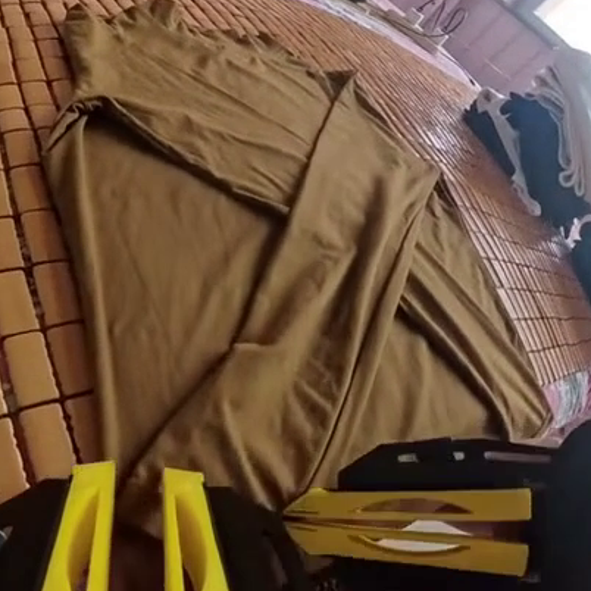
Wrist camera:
Q: Report the depth value at the point at (62, 250). In cm, please. No need to be exact. Reply in plain English.
A: Depth: 21 centimeters.
Q: camera to the point at (352, 422) distance pls
In cm, please. No need to be exact. Reply in plain English.
A: It's 26 centimeters away.
Q: Distance of the point at (50, 300) from the lens, in cm? No need to be exact. Reply in plain English.
A: Looks like 19 centimeters.
Q: Pick the nearer of the point at (159, 230) and the point at (269, 106). Reply in plain English.
A: It looks like the point at (159, 230) is nearer.
